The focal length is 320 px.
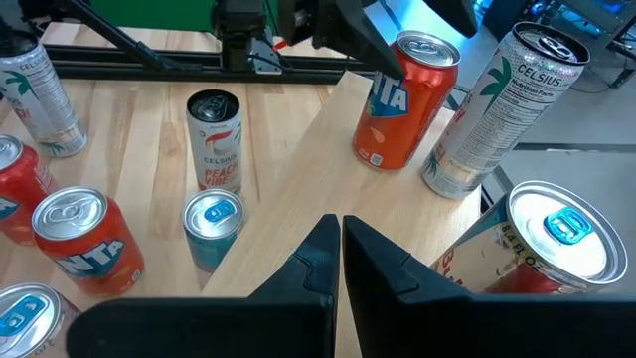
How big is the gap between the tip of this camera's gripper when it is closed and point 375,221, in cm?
18.7

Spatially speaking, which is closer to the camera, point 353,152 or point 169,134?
point 353,152

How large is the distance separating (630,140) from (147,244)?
324.1cm

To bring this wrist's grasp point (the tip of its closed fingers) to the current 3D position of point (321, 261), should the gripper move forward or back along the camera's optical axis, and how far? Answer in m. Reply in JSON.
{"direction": "back", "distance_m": 0.038}

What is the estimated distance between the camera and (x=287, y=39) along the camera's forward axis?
0.837ft

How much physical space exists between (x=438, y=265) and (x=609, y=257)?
3.08 inches

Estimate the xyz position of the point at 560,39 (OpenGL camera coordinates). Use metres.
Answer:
(0.180, 0.100, -0.234)

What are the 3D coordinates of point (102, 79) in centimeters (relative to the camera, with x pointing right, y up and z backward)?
(-37.8, 17.1, -56.4)

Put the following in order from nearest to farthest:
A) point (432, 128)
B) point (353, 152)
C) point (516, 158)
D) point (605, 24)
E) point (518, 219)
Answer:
point (518, 219) < point (353, 152) < point (432, 128) < point (516, 158) < point (605, 24)

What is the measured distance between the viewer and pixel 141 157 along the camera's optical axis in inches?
18.48

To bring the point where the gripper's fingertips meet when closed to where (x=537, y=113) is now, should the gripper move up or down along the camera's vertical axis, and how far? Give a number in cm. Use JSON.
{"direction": "up", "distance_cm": 6.4}

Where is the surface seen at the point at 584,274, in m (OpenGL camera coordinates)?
(0.107, -0.039, -0.126)

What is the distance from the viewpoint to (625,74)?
2.90 m

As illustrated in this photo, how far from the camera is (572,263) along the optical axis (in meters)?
0.13

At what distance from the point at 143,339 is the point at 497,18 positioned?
154.02 inches

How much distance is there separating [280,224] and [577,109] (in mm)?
3183

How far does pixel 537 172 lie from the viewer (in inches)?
77.67

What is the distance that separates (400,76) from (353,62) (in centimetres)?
49.9

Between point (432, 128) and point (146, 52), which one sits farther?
point (146, 52)

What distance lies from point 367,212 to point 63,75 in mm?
582

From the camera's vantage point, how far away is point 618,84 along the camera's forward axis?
2930mm

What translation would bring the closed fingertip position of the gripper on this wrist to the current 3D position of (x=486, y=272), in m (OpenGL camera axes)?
(0.070, -0.028, -0.043)

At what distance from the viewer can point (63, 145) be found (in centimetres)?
42.9

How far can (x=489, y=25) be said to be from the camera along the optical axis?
10.611 feet

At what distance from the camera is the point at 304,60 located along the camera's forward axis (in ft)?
2.25

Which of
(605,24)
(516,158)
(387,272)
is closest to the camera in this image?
(387,272)
